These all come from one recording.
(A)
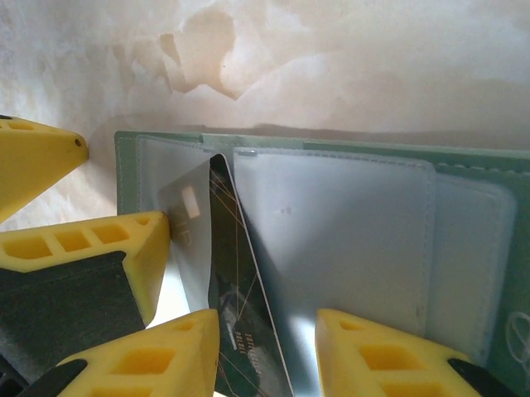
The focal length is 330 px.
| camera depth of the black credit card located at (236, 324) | 11.8 cm |
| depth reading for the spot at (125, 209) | 15.7 cm |
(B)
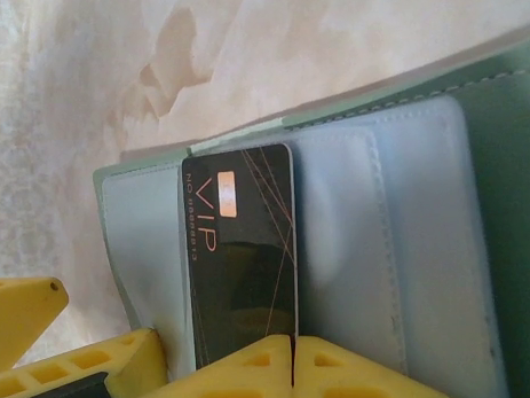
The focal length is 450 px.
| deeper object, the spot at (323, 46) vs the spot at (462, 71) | the spot at (323, 46) |
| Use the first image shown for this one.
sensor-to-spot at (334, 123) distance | 8.5 cm |
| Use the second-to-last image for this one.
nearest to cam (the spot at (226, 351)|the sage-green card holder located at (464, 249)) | the sage-green card holder located at (464, 249) |
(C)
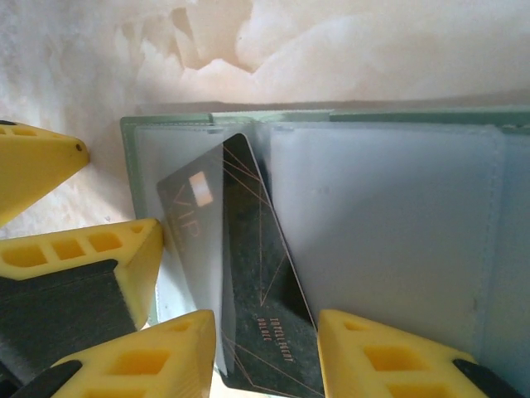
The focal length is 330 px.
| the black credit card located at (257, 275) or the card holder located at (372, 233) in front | the card holder |
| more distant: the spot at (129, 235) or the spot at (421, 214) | the spot at (129, 235) |
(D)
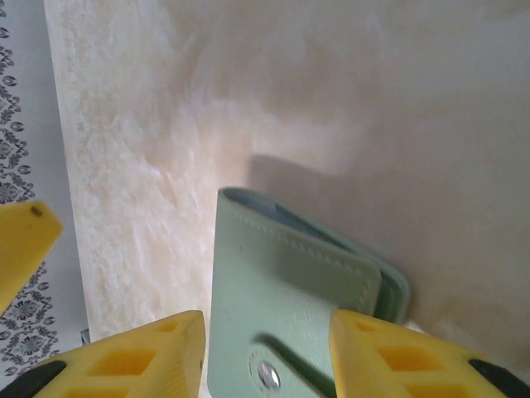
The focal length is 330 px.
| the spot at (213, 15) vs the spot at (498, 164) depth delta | 7.1 cm |
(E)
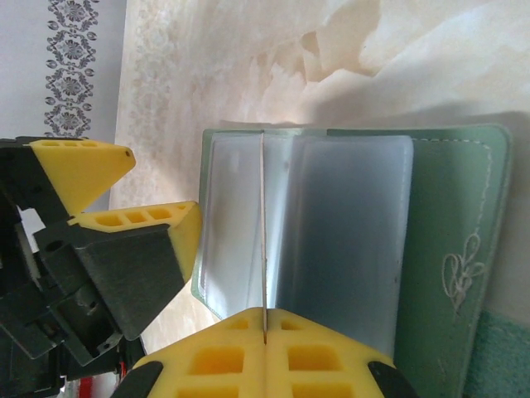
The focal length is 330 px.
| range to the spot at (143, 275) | 14.1 cm |
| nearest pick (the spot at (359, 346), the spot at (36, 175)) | the spot at (359, 346) |
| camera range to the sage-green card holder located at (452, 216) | 8.2 cm |
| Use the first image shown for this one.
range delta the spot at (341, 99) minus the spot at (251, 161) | -2.1 cm |
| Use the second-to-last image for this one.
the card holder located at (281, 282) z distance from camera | 10.3 cm |
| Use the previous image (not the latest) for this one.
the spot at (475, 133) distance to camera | 7.6 cm |
